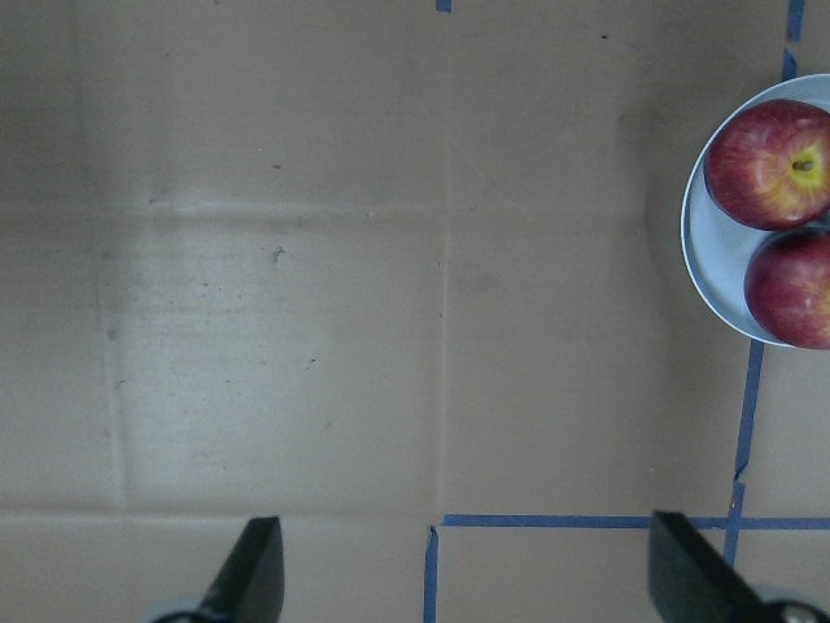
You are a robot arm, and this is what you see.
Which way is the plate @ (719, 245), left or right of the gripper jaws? Easy: right.
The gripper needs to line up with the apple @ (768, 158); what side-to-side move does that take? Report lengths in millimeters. Looks like 192 mm right.
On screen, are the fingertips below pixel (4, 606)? No.
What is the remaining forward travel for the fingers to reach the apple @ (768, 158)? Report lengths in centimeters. It's 20.1 cm.
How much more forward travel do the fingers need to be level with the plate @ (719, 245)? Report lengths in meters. Approximately 0.267 m.
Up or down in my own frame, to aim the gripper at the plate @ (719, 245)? Move the gripper up.
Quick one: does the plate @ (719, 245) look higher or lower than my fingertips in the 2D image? In the 2D image, the plate @ (719, 245) appears higher than the fingertips.
